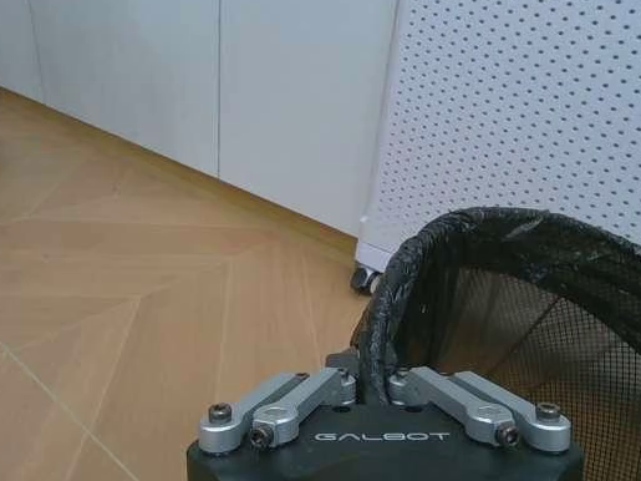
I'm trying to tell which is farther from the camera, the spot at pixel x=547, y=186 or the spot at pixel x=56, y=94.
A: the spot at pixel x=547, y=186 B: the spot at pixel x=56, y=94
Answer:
B
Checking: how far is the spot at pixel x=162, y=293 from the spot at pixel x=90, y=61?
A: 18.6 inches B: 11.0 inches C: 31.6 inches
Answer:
C
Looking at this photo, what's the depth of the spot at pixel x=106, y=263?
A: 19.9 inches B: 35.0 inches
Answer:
B
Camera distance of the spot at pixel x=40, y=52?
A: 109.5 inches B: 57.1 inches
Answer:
B
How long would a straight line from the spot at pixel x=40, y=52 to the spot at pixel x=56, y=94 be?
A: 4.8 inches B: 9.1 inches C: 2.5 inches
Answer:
A
